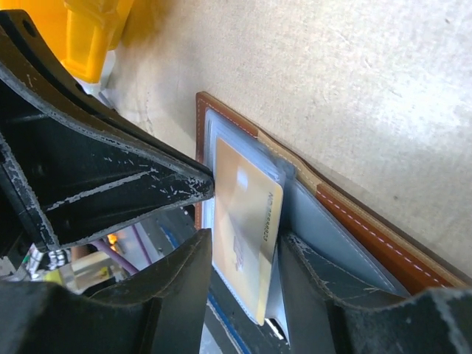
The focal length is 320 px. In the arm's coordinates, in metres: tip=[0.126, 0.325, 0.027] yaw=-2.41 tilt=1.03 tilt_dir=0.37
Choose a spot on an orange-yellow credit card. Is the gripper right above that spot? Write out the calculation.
Orange-yellow credit card: pixel (249, 195)
Where the gripper would land: (251, 234)
Error right in the image ≈ -0.003 m
Error up in the image ≈ 0.020 m
Image right, in the arm's axes = (cos(yaw), sin(yaw)) = (cos(-2.41), sin(-2.41)) = (-0.744, -0.668)
Image up, in the arm's axes = (-sin(yaw), cos(yaw)) = (0.668, -0.744)
Move = error right × image right + error up × image up = -0.003 × (-0.744, -0.668) + 0.020 × (0.668, -0.744) = (0.016, -0.013) m
Goal = tip + move = (0.126, 0.325) + (0.016, -0.013) = (0.142, 0.312) m
Length of the move = √(0.016² + (-0.013)²) = 0.021 m
Lined up (within 0.02 m)? 0.021 ≥ 0.02, so no
